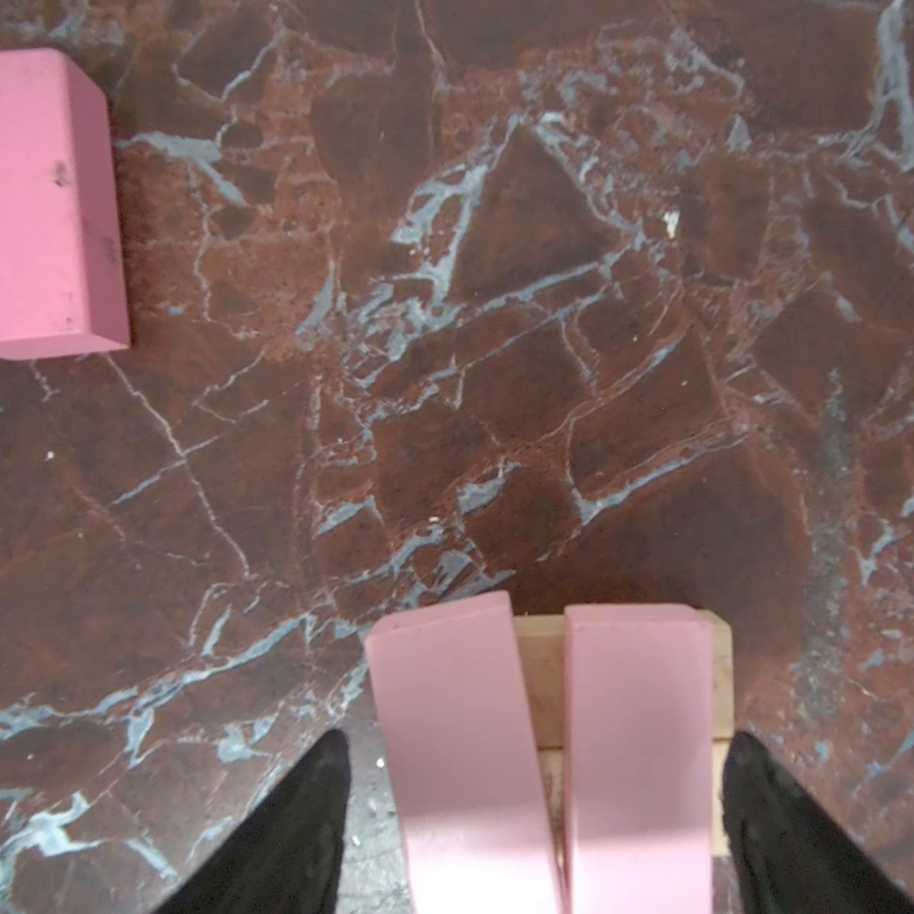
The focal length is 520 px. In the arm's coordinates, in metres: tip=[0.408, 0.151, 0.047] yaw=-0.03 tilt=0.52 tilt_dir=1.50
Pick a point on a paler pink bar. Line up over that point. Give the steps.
Paler pink bar: at (638, 652)
Spot straight below the gripper: (525, 740)
Error right in the image ≈ 0.024 m
Error up in the image ≈ 0.014 m
Image right, in the arm's axes = (cos(yaw), sin(yaw)) = (cos(-0.03), sin(-0.03)) = (1.000, -0.030)
Image up, in the arm's axes = (-sin(yaw), cos(yaw)) = (0.030, 1.000)
Move = error right * image right + error up * image up = 0.024 * (1.000, -0.030) + 0.014 * (0.030, 1.000) = (0.024, 0.013) m
New position = tip + move = (0.408, 0.151) + (0.024, 0.013) = (0.432, 0.164) m
Distance to move = sqrt(0.024^2 + 0.013^2) = 0.027 m
Already lined up (within 0.02 m)? 0.027 >= 0.02, so no
